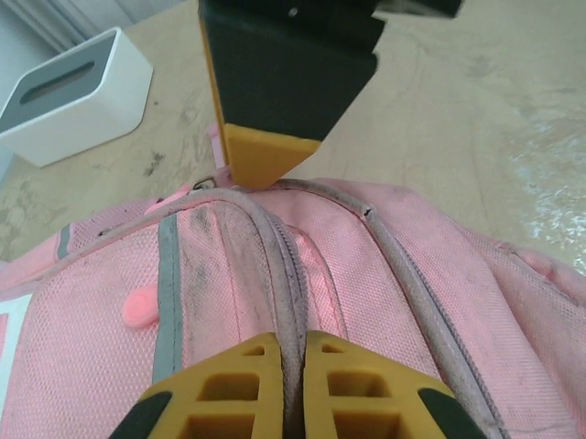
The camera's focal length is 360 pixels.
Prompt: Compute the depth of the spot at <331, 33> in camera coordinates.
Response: approx. 11.2 cm

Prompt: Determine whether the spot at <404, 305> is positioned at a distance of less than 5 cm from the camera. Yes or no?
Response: no

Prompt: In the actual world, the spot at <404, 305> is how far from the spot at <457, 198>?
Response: approx. 14.6 cm

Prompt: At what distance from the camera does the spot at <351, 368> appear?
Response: approx. 7.2 cm

